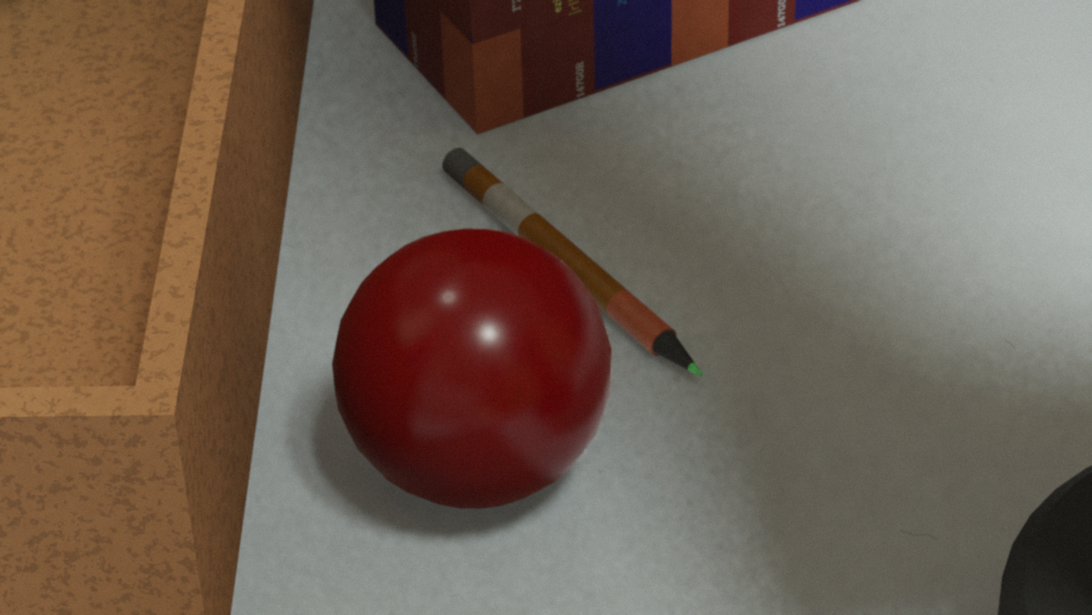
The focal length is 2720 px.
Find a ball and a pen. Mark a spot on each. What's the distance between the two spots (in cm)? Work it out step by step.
Ball: at (472, 367), depth ≈ 52.5 cm
Pen: at (561, 246), depth ≈ 61.7 cm
Gap in the image plane ≈ 3.1 cm
Depth gap = 61.7 - 52.5 = 9.2 cm
Straight-line distance = √(gap in the image plane² + depth gap²) = √(3.1² + 9.2²) = 9.7 cm
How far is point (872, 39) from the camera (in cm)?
68.9
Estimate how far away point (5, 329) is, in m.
0.606
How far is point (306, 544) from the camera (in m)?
0.556
